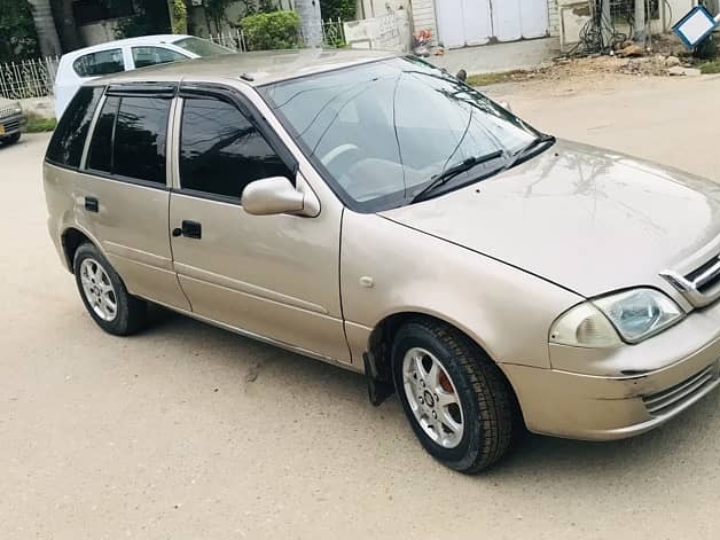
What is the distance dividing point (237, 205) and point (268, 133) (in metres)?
0.41

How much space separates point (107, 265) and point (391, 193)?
8.06 ft

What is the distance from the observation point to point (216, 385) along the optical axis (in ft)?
15.5

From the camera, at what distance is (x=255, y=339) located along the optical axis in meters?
4.73

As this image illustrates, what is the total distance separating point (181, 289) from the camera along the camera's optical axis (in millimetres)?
4736

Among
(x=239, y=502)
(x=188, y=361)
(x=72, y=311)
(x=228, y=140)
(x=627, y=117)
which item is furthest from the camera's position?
(x=627, y=117)

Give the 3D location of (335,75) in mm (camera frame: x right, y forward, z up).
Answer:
(-134, 4404, 1063)

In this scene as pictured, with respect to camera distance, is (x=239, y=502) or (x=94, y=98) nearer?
(x=239, y=502)

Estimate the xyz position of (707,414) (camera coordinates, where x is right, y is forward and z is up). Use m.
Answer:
(1.57, 3.61, -0.65)

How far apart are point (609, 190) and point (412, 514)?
5.52 ft

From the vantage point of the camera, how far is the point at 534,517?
10.4 feet

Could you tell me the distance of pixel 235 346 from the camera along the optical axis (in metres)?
5.20

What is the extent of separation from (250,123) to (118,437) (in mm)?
1778

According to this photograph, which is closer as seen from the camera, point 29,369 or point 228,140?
point 228,140

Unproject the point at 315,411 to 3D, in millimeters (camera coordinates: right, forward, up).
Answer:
(-230, 4274, -738)

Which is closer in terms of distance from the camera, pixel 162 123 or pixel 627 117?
pixel 162 123

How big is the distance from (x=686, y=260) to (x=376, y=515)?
1.62 m

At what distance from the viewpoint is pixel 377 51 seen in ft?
15.9

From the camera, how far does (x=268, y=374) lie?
187 inches

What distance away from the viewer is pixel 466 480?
11.4ft

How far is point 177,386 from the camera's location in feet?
15.7

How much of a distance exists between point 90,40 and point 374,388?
2215cm

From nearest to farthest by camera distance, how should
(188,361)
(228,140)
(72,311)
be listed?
1. (228,140)
2. (188,361)
3. (72,311)
